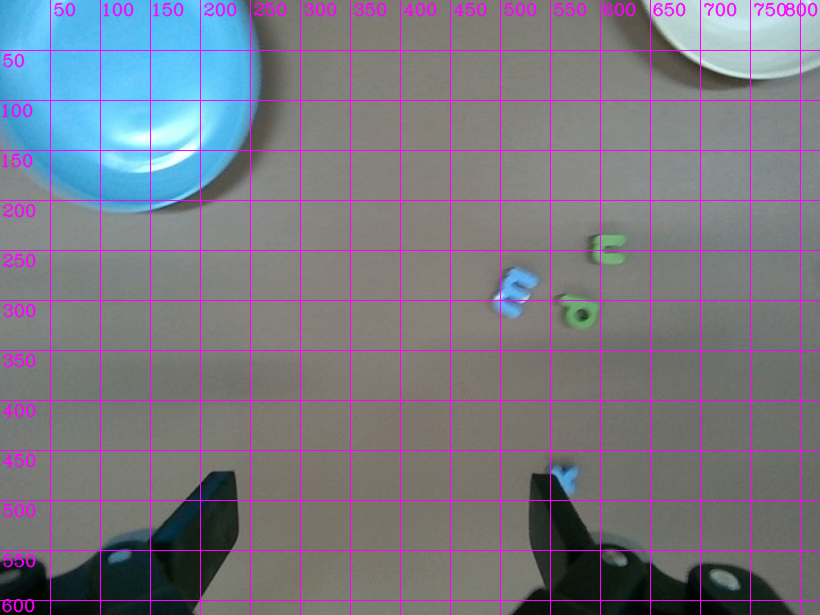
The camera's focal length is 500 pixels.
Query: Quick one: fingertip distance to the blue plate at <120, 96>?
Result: ~14.7 inches
